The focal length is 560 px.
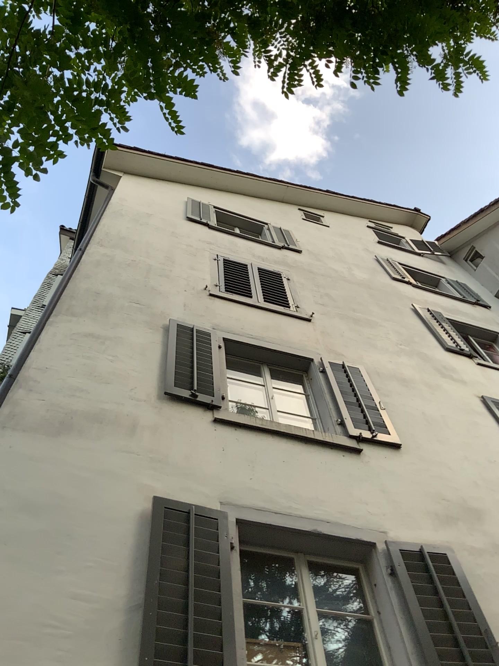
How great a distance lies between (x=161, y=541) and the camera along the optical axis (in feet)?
11.4

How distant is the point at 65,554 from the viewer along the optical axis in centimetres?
325

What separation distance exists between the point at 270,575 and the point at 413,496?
144 cm

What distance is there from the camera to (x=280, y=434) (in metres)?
4.91

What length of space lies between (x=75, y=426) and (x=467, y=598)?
3.08 meters

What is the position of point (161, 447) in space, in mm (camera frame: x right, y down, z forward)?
(-686, 887, 4266)

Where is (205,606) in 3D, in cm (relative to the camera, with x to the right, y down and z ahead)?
(-26, 157, 318)

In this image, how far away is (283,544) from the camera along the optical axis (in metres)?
4.01

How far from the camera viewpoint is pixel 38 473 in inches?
145

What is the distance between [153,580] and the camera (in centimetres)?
325

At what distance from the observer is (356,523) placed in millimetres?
4215

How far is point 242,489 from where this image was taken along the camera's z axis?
4168mm

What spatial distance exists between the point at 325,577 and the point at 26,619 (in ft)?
7.18

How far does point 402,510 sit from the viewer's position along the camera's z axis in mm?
4523

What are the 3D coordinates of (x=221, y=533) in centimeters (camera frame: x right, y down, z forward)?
(-19, 132, 365)
